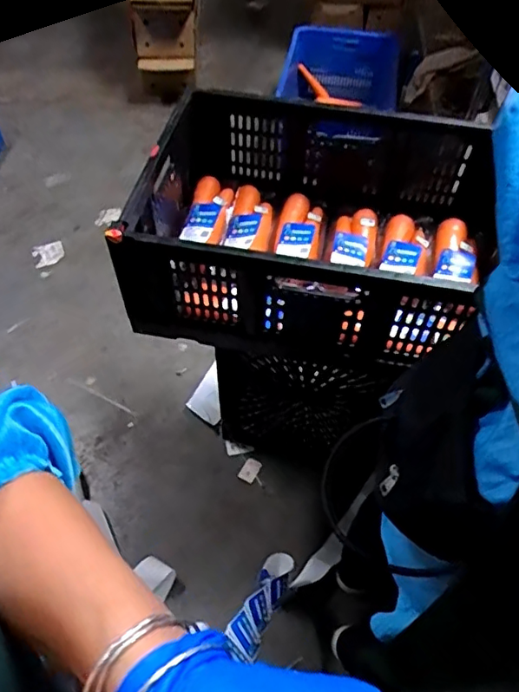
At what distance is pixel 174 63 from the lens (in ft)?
6.333

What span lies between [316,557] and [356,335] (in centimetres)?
68.8

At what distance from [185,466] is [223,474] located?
0.336 feet

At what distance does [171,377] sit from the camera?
155.3 centimetres

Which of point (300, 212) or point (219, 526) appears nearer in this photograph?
point (300, 212)

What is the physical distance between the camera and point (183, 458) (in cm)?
141.7

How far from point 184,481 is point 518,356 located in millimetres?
1115

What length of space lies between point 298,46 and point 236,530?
1.669 m

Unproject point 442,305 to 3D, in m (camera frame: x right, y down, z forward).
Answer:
(0.247, -0.055, 0.742)

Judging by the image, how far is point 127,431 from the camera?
4.761 feet

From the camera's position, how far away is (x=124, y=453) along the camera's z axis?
4.670ft

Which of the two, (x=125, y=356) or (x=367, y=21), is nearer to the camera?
(x=125, y=356)

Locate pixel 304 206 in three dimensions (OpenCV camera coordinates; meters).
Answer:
(0.083, -0.257, 1.014)

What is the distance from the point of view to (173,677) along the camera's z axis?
0.604ft

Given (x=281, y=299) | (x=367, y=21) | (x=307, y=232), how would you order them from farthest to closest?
(x=367, y=21) > (x=307, y=232) > (x=281, y=299)

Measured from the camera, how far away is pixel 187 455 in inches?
55.88

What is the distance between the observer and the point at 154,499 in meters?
1.371

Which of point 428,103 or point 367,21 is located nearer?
point 428,103

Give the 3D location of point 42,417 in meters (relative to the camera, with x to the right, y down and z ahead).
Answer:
(-0.116, 0.038, 0.294)

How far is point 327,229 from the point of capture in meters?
1.001

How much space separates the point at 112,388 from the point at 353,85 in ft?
4.878

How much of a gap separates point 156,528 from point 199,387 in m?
0.370

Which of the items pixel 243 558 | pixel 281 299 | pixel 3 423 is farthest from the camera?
pixel 243 558
